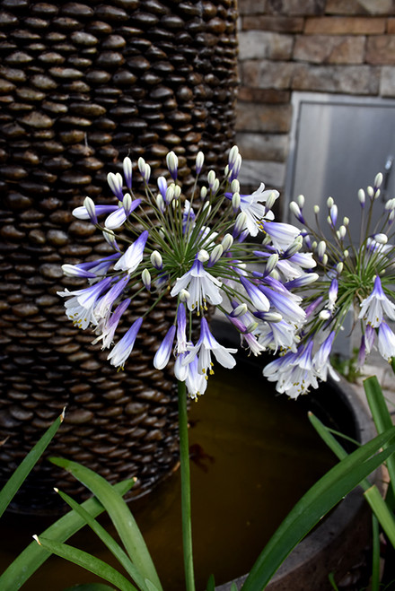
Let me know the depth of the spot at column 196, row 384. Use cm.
About 61.2 cm.
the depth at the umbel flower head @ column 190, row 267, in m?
It's 0.629 m away.
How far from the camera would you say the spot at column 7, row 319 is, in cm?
Depth: 74.9 cm.
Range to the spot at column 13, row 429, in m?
The spot at column 13, row 429 sits about 0.781 m away.
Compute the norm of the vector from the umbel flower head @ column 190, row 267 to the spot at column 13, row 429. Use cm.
approx 26.9 cm
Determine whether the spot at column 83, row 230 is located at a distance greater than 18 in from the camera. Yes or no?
Yes
